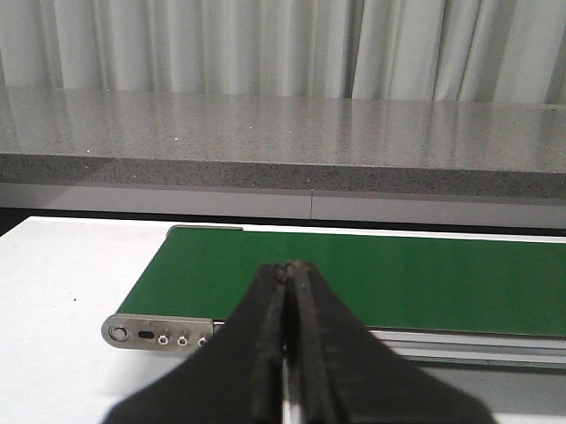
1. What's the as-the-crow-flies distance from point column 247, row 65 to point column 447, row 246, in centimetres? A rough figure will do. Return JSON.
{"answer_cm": 82}
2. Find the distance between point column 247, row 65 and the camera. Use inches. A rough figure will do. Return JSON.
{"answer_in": 44}
